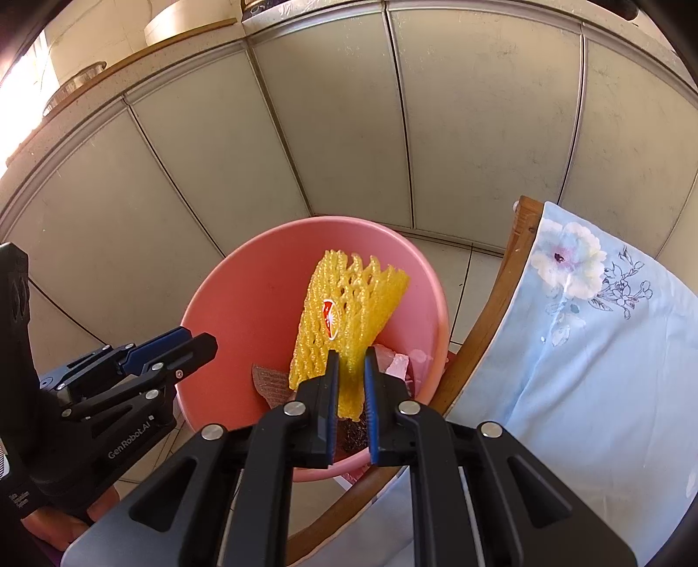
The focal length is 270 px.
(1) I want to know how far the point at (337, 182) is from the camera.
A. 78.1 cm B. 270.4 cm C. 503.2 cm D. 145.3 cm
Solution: A
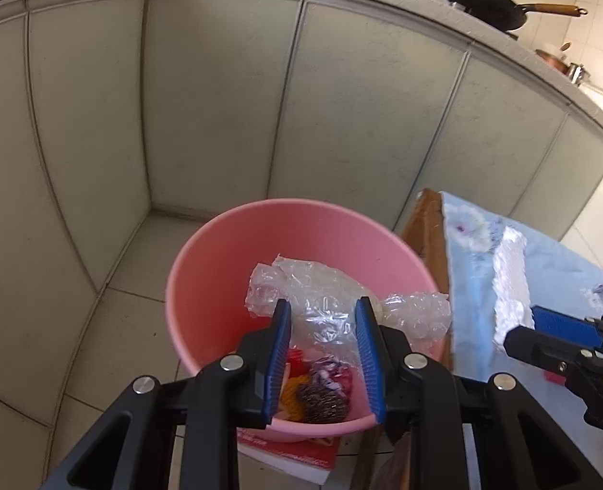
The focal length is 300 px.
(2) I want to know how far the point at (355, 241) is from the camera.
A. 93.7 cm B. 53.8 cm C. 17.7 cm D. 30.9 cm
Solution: D
